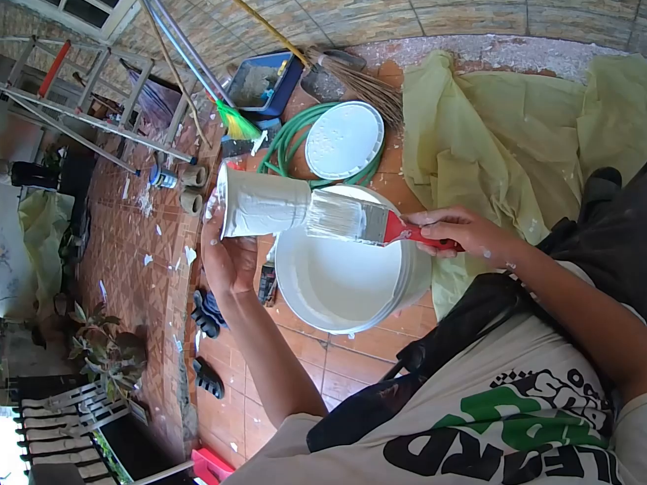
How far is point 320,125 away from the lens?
3.561 feet

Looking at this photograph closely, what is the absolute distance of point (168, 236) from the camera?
157.3 cm

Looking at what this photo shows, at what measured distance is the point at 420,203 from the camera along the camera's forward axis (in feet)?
2.98

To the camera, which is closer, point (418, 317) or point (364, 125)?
point (418, 317)

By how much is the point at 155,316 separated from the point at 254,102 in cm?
130.6

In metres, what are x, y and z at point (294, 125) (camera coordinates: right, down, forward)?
(-0.134, -0.478, 1.184)

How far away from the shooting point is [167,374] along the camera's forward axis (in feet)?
4.68

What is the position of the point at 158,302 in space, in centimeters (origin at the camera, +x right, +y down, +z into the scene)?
(-98.9, 33.6, 157.2)

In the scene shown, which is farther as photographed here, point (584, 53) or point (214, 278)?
point (584, 53)

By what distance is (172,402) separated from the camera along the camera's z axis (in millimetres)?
1408

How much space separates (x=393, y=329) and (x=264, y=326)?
1.952 feet

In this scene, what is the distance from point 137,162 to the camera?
6.898ft

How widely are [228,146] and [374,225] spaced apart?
1.27 meters

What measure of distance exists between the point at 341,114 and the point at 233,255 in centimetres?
82.0

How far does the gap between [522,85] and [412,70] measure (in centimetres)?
40.6

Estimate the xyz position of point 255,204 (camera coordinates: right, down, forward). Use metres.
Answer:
(-0.074, -0.041, 0.323)

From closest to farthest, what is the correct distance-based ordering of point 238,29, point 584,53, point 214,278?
point 214,278 → point 584,53 → point 238,29

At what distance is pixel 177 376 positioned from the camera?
1367mm

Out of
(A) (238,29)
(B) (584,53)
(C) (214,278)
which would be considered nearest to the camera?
(C) (214,278)

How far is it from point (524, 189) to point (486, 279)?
0.51 metres

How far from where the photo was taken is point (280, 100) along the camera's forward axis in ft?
4.01

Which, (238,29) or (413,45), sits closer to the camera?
(413,45)

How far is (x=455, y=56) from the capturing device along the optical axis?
0.90 metres
